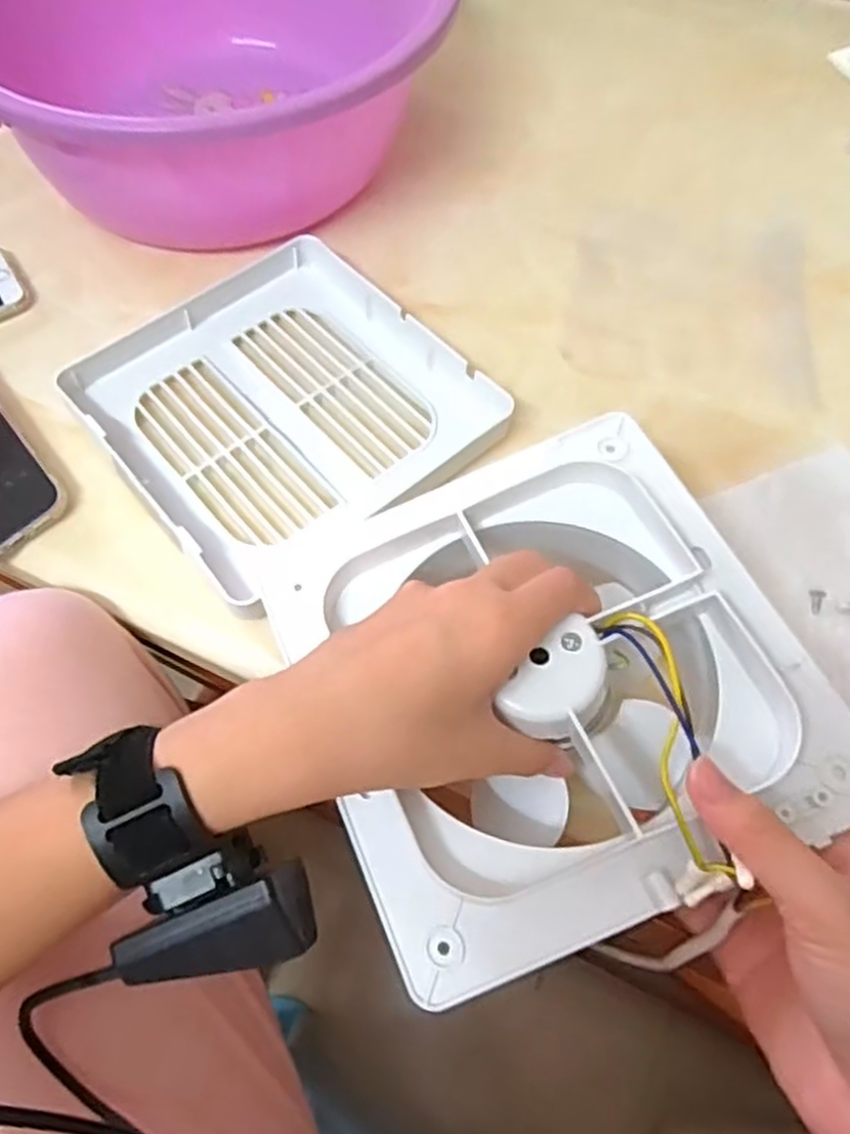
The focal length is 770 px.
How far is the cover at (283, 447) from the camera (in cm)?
47.2
